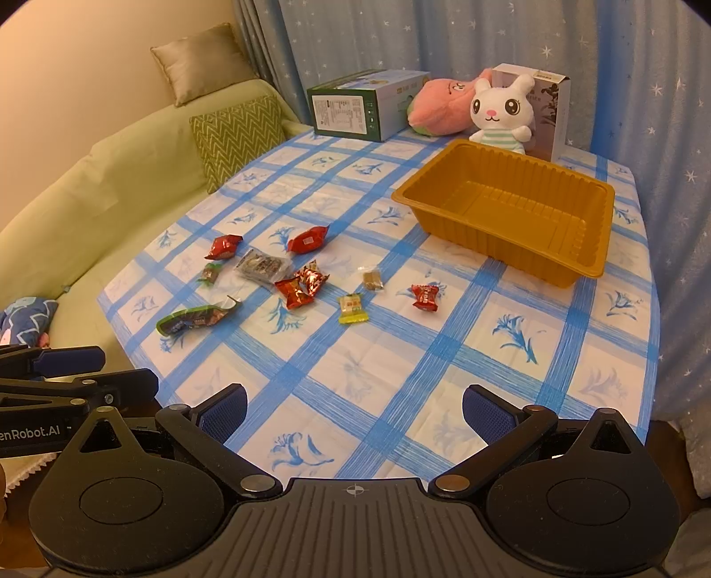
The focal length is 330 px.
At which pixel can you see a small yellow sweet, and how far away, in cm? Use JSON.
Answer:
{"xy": [352, 307], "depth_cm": 37.1}

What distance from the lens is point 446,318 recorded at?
355 mm

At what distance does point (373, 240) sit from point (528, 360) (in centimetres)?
26.1

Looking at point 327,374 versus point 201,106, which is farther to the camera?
point 201,106

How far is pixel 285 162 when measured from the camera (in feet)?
2.237

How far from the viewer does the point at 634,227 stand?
392 mm

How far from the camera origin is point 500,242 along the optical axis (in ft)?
1.176

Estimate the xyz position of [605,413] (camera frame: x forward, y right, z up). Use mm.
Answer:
(72, 72, -30)

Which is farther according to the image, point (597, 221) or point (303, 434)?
point (597, 221)

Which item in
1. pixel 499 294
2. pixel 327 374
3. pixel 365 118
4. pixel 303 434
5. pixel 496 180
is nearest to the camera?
pixel 303 434

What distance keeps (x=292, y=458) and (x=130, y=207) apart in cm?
146.7

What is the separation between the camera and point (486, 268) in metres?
0.392

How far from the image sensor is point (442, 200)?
48.0 centimetres

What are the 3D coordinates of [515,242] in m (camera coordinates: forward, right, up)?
(0.325, 0.174, 0.070)

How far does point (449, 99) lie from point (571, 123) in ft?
1.011

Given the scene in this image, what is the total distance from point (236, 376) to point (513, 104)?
1.919 feet

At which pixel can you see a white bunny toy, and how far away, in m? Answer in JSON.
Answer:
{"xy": [500, 113], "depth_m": 0.456}

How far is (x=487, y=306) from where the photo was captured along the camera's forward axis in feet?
1.164

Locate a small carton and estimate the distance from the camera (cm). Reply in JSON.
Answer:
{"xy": [549, 104], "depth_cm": 43.8}

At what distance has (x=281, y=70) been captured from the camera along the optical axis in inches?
51.16

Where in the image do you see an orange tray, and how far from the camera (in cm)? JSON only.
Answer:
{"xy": [511, 213], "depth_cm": 44.8}
